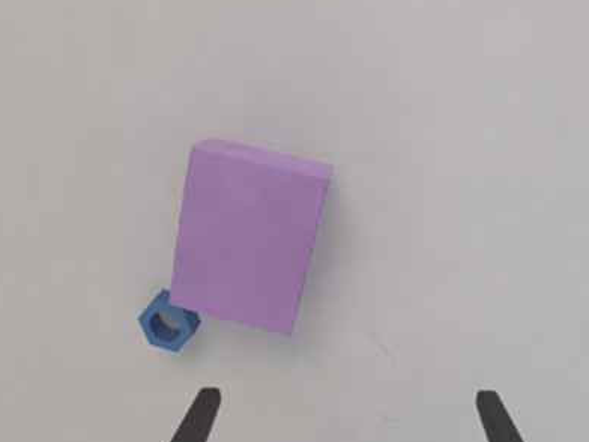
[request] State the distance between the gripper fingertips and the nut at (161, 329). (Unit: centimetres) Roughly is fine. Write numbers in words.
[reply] thirteen centimetres
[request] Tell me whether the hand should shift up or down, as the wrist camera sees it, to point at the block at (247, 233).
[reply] up
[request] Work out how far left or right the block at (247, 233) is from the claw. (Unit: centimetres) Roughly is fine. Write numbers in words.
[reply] left: four centimetres
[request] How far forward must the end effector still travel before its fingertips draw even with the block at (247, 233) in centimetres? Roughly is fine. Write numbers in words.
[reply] six centimetres
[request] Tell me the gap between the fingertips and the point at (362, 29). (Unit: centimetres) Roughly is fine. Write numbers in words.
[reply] fourteen centimetres
